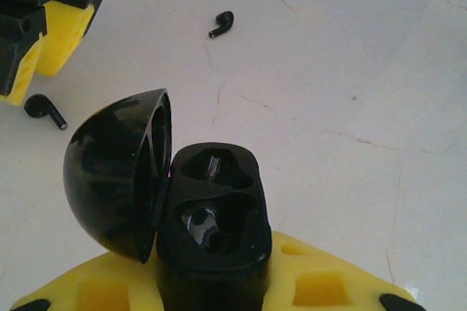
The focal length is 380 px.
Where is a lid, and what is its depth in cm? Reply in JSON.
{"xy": [118, 154], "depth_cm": 6.7}
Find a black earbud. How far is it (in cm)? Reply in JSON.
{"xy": [224, 19], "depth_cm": 33.3}
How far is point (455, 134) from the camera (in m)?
0.285
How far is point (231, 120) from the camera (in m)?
0.272
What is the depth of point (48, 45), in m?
0.249
